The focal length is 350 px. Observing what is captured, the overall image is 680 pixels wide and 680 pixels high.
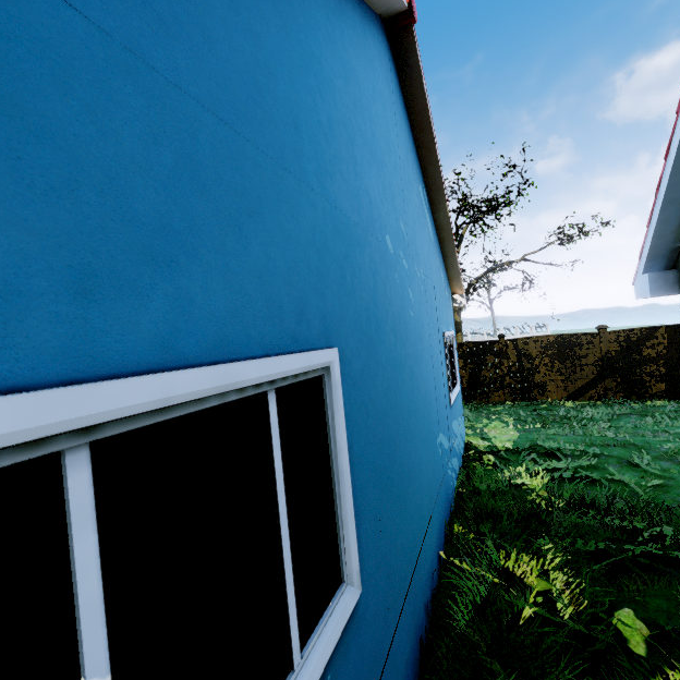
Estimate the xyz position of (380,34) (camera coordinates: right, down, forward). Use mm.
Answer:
(465, -3502, 3971)

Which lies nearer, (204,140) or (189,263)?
(189,263)

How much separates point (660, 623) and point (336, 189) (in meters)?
4.87

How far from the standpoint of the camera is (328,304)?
2010 mm

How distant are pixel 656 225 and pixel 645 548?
397cm

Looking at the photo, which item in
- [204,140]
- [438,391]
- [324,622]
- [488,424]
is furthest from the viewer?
[488,424]

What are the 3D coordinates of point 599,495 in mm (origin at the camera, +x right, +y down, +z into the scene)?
(4139, 2471, 5604)

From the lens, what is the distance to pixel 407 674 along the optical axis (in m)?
2.73

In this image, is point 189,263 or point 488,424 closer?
point 189,263

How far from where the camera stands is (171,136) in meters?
1.07

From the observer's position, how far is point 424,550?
11.9 feet

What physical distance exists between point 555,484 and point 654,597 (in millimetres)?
2551

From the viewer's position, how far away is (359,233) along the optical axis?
2626 millimetres

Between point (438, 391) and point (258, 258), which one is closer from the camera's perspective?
point (258, 258)

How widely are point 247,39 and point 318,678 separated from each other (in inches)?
109

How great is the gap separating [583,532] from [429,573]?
2472 millimetres

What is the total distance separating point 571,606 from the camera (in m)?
3.58

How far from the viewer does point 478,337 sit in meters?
70.9

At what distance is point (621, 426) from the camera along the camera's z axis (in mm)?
9074

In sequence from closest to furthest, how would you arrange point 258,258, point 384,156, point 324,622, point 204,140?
point 204,140 → point 258,258 → point 324,622 → point 384,156

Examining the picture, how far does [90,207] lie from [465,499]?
20.6ft

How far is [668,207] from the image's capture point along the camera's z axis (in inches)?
153

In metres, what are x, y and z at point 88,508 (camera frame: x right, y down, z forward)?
(-0.56, 0.37, 0.77)
